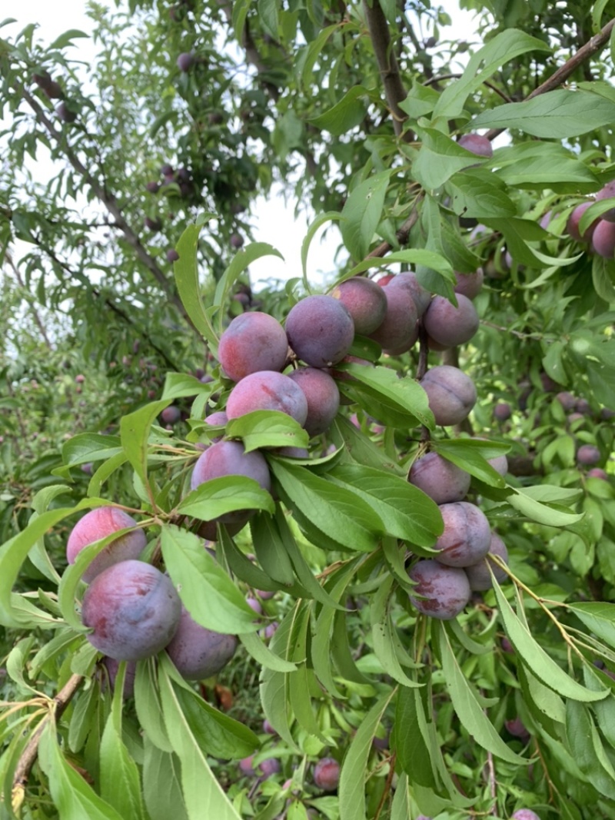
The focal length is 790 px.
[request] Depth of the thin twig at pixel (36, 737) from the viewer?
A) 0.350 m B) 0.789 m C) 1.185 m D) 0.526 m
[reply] A) 0.350 m
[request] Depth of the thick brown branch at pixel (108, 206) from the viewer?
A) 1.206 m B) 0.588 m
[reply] A) 1.206 m
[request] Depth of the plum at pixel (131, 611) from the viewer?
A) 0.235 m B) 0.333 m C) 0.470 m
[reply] B) 0.333 m
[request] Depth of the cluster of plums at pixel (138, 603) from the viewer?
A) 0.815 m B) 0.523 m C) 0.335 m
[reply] C) 0.335 m
